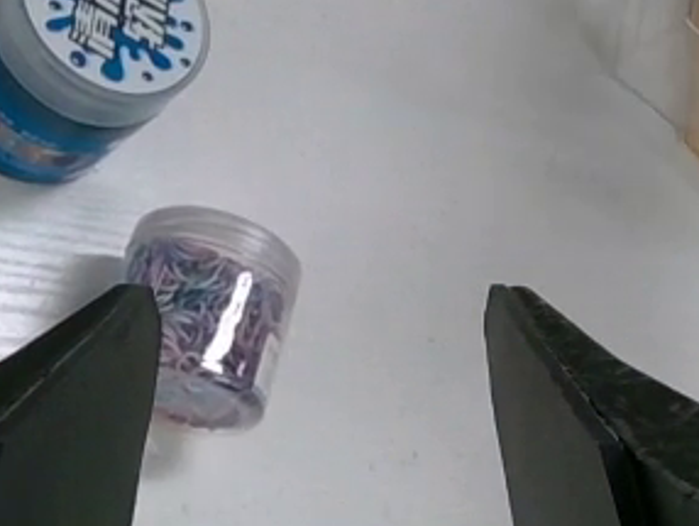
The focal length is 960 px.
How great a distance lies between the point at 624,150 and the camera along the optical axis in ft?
1.85

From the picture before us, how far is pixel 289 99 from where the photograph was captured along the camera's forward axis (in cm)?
40.5

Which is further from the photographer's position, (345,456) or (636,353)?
(636,353)

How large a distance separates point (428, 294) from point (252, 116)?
4.36 inches

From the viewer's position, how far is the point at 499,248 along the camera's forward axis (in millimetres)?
466

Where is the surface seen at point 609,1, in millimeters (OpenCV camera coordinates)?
(169, -170, 609)

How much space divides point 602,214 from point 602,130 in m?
0.06

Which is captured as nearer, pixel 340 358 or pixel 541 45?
pixel 340 358

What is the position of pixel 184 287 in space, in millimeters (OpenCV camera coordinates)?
(-50, 7, 293)

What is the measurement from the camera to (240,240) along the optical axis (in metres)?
0.30

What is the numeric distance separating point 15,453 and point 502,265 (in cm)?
38.8

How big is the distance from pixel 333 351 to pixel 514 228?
0.14 metres

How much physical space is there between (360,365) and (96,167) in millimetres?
130

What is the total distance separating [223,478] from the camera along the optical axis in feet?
1.10

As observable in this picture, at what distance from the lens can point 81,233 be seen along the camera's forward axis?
327mm

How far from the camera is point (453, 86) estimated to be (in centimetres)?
47.8

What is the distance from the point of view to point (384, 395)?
393 millimetres

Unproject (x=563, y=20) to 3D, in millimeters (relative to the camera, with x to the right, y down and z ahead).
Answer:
(128, -145, 564)

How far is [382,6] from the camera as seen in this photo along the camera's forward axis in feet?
1.52

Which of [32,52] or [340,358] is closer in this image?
[32,52]

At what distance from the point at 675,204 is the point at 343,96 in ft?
0.85

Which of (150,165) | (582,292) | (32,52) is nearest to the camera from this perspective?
(32,52)

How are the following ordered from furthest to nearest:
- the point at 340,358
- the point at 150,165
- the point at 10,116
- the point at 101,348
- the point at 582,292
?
the point at 582,292 > the point at 340,358 > the point at 150,165 > the point at 10,116 > the point at 101,348
